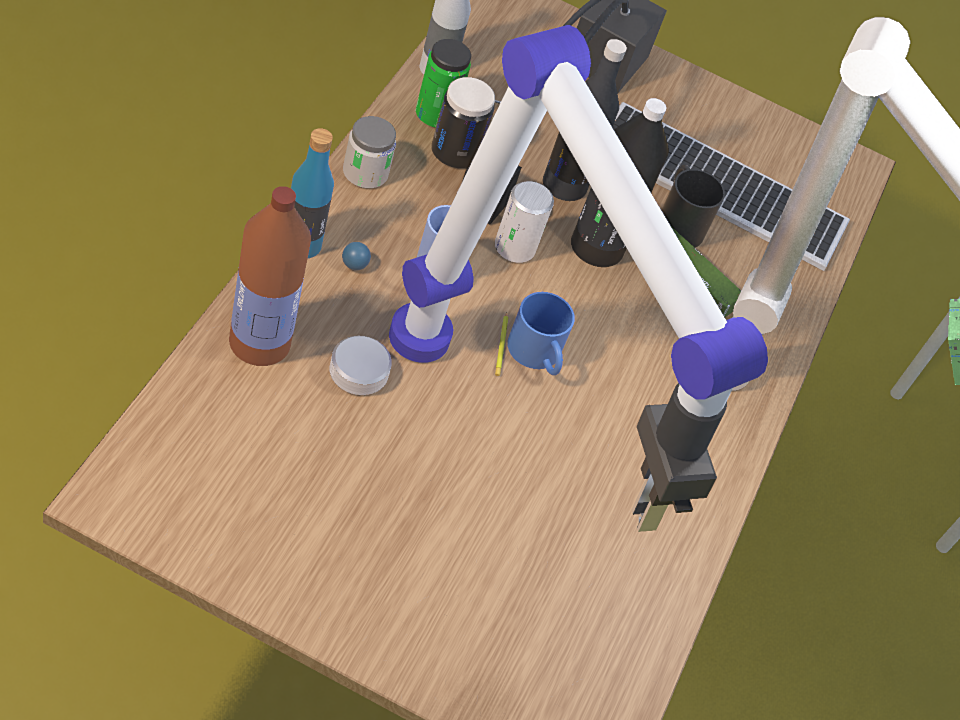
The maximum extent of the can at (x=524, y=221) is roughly 0.13 metres.
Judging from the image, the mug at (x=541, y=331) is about 0.11 metres long.
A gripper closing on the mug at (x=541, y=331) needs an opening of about 0.08 metres.
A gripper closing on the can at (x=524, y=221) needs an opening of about 0.06 metres.
